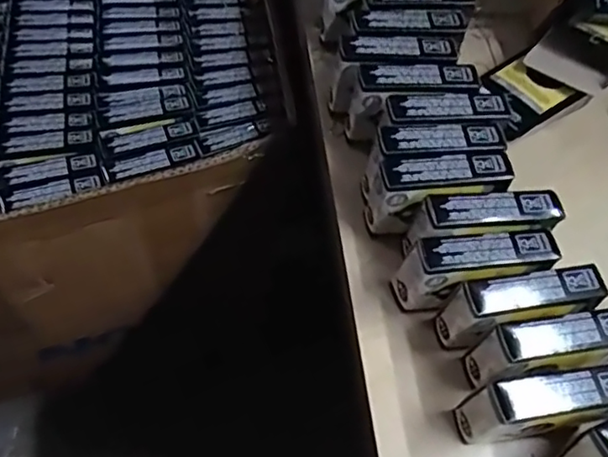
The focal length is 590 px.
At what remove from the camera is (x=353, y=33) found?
1.210 feet

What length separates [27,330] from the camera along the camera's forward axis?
0.56 metres

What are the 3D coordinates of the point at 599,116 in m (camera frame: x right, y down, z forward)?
(0.213, -0.081, 0.427)

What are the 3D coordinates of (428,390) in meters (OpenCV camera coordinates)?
(0.068, 0.088, 0.323)

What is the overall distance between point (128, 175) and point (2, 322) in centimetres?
21.1

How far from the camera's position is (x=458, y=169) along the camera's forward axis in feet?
1.06

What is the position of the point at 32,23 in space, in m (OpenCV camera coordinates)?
(-0.235, -0.177, 0.511)

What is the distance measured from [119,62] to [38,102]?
7.3cm

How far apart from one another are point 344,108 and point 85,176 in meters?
0.19

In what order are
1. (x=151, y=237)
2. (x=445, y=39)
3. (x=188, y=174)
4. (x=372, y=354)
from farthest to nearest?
1. (x=151, y=237)
2. (x=188, y=174)
3. (x=445, y=39)
4. (x=372, y=354)

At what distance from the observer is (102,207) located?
426mm

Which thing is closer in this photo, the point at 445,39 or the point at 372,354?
the point at 372,354

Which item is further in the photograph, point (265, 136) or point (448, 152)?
point (265, 136)

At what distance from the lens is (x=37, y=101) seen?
0.46m

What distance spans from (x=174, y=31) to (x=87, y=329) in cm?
31.2

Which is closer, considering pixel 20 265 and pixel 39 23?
pixel 20 265

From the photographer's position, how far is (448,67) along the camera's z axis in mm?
355

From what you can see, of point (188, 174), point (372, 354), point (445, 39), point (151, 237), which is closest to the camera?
point (372, 354)

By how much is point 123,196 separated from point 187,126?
0.07 metres

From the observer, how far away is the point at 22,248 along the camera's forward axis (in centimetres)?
43.5

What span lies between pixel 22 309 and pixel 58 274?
0.194 feet

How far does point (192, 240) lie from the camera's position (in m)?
0.52

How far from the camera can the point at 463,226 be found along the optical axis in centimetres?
30.7
